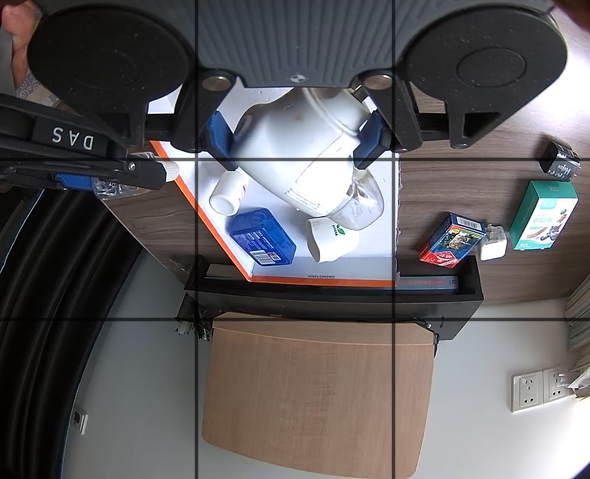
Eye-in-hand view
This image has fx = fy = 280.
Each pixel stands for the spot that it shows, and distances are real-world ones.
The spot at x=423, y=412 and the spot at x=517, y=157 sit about 0.378 meters from each other.
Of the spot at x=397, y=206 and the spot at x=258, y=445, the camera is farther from the spot at x=258, y=445.
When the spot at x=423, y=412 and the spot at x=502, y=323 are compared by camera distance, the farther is the spot at x=502, y=323.
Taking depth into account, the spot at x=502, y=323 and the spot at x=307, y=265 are 0.463 meters apart.
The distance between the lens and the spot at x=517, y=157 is 0.218 meters.
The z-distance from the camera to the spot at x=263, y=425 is 0.379 meters.
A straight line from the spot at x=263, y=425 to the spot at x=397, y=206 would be 0.411 meters long.
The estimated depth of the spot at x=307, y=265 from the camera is 0.419 meters.
